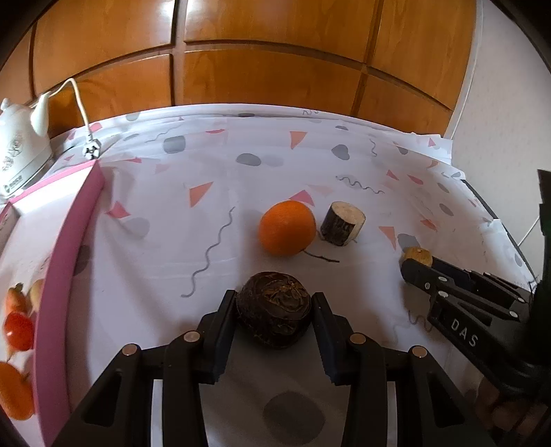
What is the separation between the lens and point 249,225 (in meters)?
0.174

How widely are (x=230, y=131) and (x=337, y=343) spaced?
264mm

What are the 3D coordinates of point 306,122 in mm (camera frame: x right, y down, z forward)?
(59, -198, 381)

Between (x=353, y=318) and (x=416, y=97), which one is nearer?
(x=353, y=318)

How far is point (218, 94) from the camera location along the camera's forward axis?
352 millimetres

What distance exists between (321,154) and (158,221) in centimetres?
23.0

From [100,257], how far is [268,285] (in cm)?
13.1

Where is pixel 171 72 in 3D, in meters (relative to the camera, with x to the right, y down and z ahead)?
(-0.194, -0.294, 0.297)

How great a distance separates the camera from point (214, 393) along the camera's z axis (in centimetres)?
7.8

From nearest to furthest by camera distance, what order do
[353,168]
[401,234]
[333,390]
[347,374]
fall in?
[347,374], [333,390], [401,234], [353,168]

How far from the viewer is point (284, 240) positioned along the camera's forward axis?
0.136 meters

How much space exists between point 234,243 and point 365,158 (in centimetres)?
26.0

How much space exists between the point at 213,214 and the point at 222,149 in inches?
4.75

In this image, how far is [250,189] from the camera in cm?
21.1

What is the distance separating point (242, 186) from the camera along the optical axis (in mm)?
213

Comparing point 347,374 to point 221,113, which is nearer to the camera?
point 347,374

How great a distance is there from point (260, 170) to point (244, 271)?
137mm

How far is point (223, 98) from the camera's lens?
0.360m

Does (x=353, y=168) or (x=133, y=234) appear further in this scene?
(x=353, y=168)

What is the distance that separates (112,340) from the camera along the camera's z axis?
83 mm

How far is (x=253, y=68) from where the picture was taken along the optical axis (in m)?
0.329

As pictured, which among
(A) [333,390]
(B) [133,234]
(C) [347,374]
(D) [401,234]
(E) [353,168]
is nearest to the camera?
(C) [347,374]

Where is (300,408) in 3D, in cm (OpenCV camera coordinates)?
(1.3, 9.3, 7.7)
